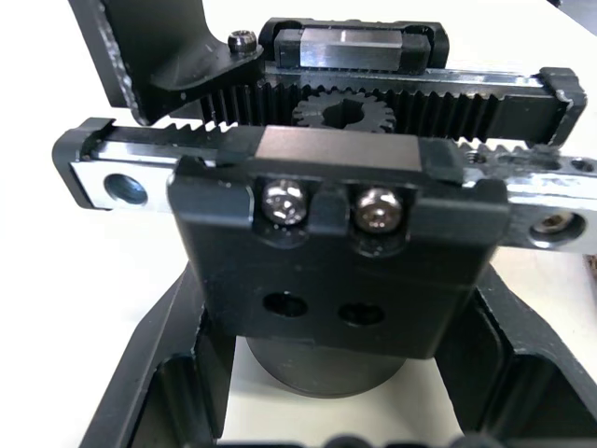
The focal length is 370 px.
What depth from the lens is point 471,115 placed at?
68 mm

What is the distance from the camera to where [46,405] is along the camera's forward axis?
0.265 feet

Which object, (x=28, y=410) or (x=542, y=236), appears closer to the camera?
(x=542, y=236)

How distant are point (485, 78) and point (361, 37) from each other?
0.080 feet

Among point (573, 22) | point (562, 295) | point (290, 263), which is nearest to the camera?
point (290, 263)

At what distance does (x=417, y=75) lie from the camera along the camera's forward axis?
69 millimetres

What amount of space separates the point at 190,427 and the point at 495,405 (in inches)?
2.04

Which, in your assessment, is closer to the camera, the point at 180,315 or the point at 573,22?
the point at 180,315

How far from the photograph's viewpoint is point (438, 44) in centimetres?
6.9

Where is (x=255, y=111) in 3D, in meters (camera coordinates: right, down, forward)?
(-0.008, -0.021, 0.070)

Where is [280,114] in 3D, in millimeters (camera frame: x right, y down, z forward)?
(-3, -21, 71)

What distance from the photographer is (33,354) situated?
89mm

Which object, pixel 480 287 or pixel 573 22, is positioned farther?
pixel 573 22

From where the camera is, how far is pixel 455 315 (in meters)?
0.052

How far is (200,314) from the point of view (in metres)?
0.063

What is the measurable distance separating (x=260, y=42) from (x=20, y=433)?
95 mm

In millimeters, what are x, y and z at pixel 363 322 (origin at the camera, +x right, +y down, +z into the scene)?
(10, 15, 56)

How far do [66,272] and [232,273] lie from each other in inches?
3.12

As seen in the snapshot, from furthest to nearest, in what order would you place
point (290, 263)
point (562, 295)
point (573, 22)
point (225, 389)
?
point (573, 22) → point (562, 295) → point (225, 389) → point (290, 263)

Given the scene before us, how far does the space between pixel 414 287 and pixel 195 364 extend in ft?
0.117

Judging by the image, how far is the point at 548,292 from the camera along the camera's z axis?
0.326 feet

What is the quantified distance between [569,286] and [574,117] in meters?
0.058

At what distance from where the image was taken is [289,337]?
59 mm
